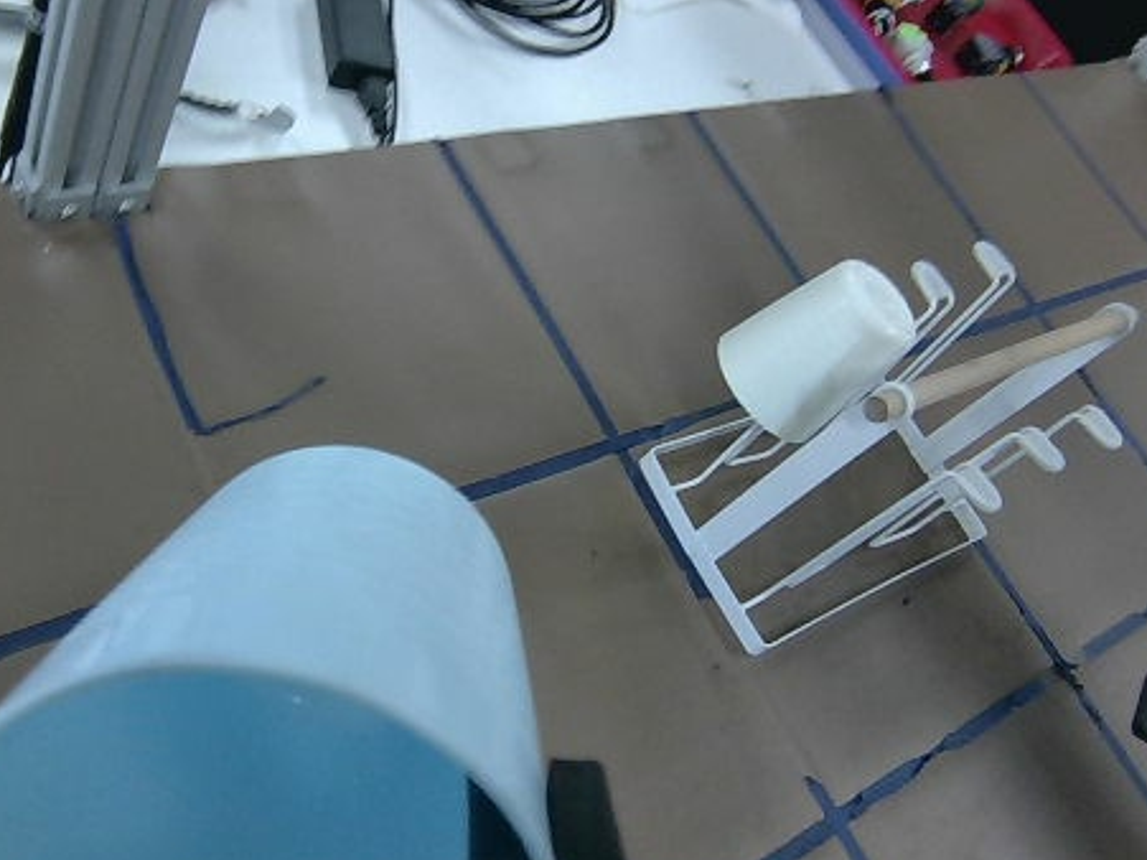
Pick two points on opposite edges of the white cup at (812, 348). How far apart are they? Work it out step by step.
True span ≈ 9.6 cm
Endpoints: (743, 404), (890, 286)
Span in pixels = √((890 − 743)² + (404 − 286)²) = 189 px
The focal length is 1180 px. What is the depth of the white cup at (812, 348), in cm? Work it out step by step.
Distance = focal length × true span ÷ span in pixels = 1180 × 9.6 ÷ 189 = 59.9 cm
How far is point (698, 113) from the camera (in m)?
1.006
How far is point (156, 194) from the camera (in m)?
0.699
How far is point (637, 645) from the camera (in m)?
0.641
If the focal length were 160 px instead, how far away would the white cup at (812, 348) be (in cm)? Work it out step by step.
Distance = focal length × true span ÷ span in pixels = 160 × 9.6 ÷ 189 = 8.1 cm
